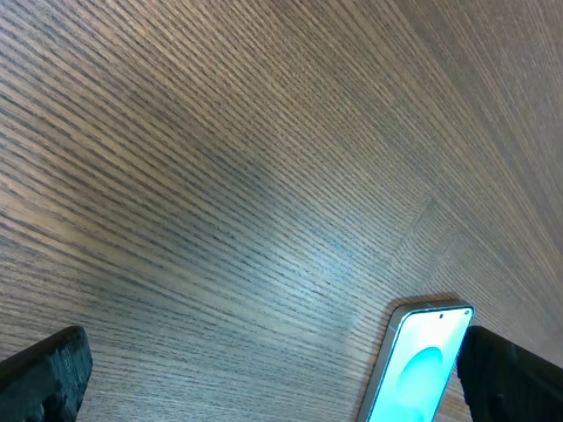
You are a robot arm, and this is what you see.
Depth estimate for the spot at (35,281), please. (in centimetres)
Depth: 11 cm.

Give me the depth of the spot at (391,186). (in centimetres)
18 cm.

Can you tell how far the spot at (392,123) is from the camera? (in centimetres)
17 cm, roughly.

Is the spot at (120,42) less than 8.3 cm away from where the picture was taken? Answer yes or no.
No

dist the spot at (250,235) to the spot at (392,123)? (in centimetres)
Roughly 8 cm.

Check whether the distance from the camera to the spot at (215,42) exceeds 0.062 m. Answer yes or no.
Yes

